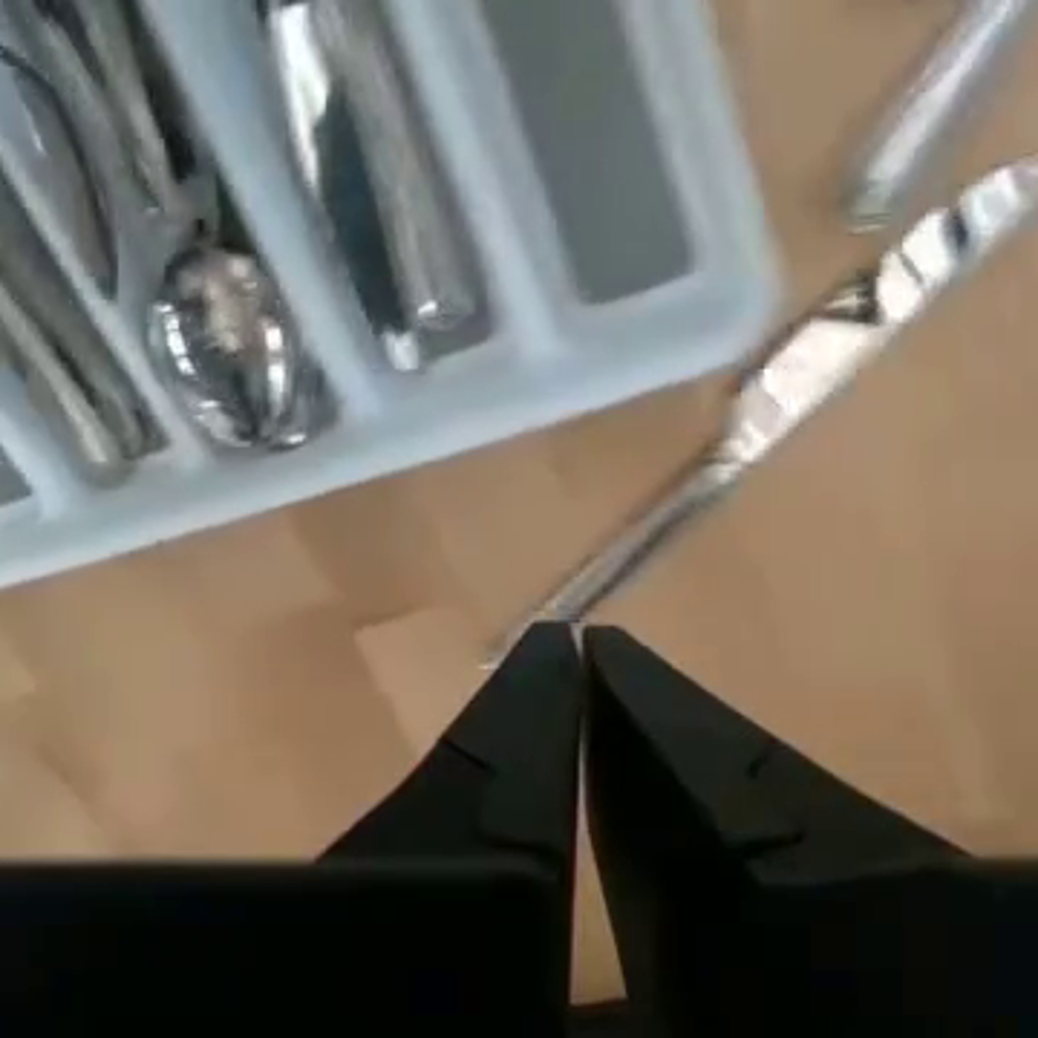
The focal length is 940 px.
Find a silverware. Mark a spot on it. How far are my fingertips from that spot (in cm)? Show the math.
Where the fingertips would meet: at (572, 679), depth ≈ 10.9 cm
Silverware: at (886, 292), depth ≈ 25.8 cm
Ahead = object depth - fingertip depth = 25.8 - 10.9 = 14.9 cm
Right of the fingertips ≈ 10.2 cm
Down from the fingertips ≈ -8.1 cm
Distance = √(ahead² + right² + down²) = √(14.9² + 10.2² + (-8.1)²) = 19.8 cm
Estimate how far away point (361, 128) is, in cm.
25.7
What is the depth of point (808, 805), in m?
0.065
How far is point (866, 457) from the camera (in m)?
0.278
